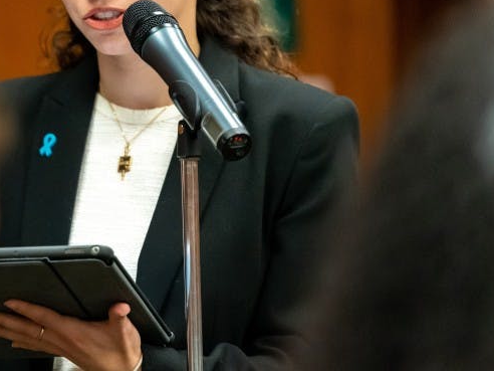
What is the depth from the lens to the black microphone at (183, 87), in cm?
473.0
